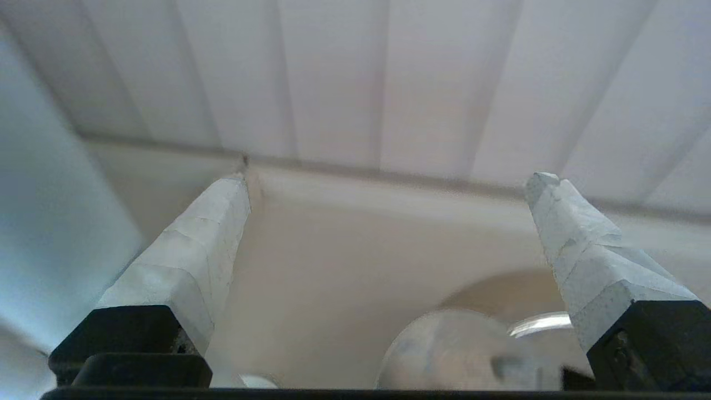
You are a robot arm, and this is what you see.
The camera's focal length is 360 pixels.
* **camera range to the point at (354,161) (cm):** 36
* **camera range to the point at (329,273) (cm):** 31
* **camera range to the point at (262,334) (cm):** 27
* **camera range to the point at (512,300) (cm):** 29
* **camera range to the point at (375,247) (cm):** 33
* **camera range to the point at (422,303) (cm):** 29
